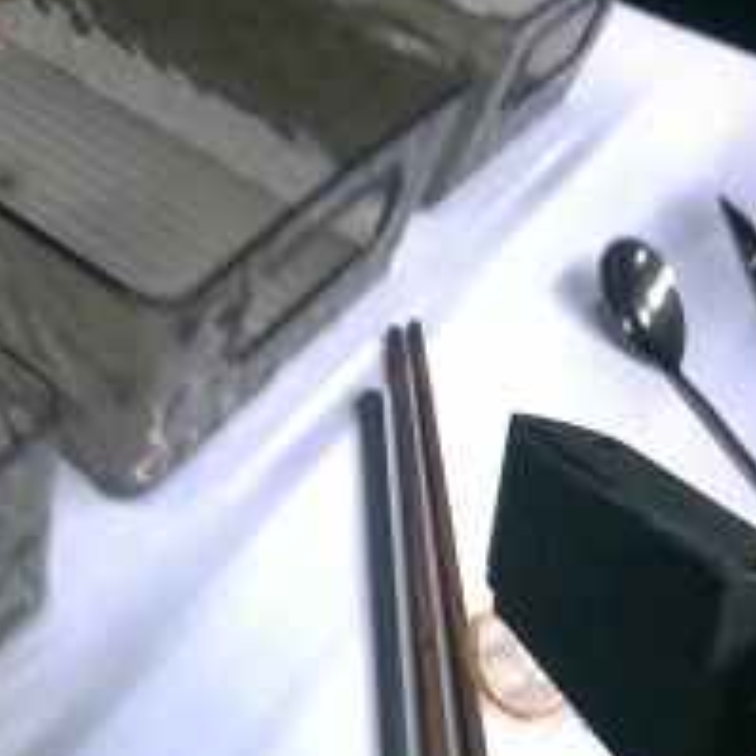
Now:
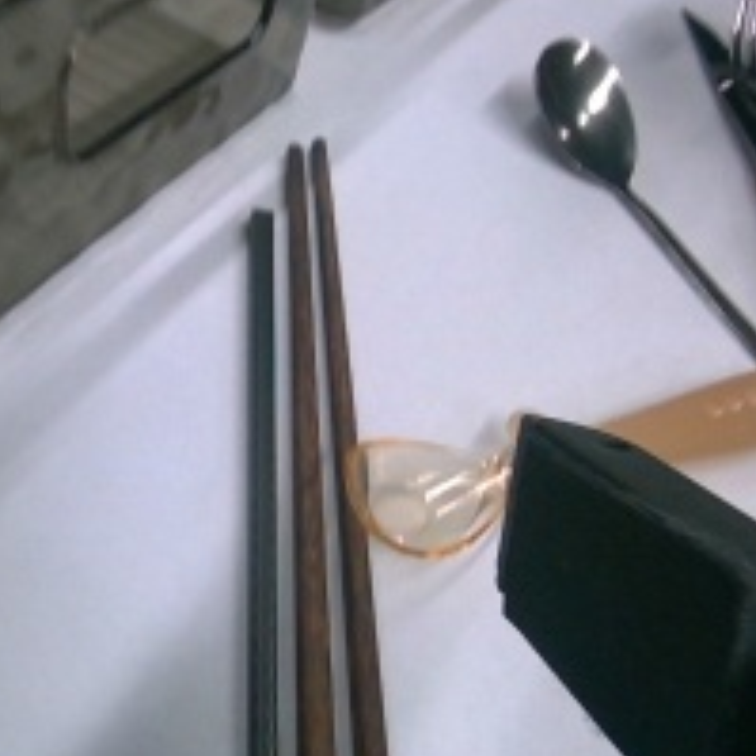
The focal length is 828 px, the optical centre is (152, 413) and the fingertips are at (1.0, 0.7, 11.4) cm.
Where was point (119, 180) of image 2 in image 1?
[260, 366]
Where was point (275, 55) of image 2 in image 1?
[382, 251]
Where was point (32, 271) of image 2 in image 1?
[189, 445]
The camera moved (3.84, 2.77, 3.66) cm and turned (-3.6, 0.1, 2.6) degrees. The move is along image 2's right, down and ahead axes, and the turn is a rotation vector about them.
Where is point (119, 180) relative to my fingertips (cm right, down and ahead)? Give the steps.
Same point in image 1: (260, 366)
Lens distortion: small
With the camera's turn undone = (260, 366) rotated by (3.6, -0.1, -2.6) degrees = (256, 309)
Disparity in x = 256 - 119 = 137 px
Pixels from centre = 256 - 152 = 104 px
Depth = (focal length * move right - pixels from centre * move ahead) / disparity = (828 * 3.84 - 104 * 3.66) / 137 = (3179.52 - 380.64) / 137 = 2798.88 / 137 = 20.4 cm
Right of the camera = (x - centre x) * depth / focal length = (119 - 152) * 20.4 / 828 = -0.8 cm
Down from the camera = (y - centre y) * depth / focal length = (180 - 413) * 20.4 / 828 = -5.7 cm
From the fingertips = (right, down, depth) - fingertips = (-0.8, -5.7, 20.4) - (1.0, 0.7, 11.4) = (-1.8, -6.4, 9.0) cm
Between the fingers? no
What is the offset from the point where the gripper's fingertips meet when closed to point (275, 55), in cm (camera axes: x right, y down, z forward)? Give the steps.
Same point in image 1: (382, 251)
Lens distortion: small
With the camera's turn undone = (382, 251) rotated by (3.6, -0.1, -2.6) degrees = (375, 186)
Disparity in y = 186 - 55 = 131 px
Pixels from centre = 186 - 413 = -227 px
Depth = (focal length * move down - pixels from centre * move ahead) / disparity = (828 * 2.77 - (-227) * 3.66) / 131 = (2293.56 - (-830.82)) / 131 = 3124.38 / 131 = 23.9 cm
Right of the camera = (x - centre x) * depth / focal length = (275 - 152) * 23.9 / 828 = 3.6 cm
Down from the camera = (y - centre y) * depth / focal length = (55 - 413) * 23.9 / 828 = -10.3 cm
From the fingertips = (right, down, depth) - fingertips = (3.6, -10.3, 23.9) - (1.0, 0.7, 11.4) = (2.6, -11.0, 12.5) cm
Between the fingers? no
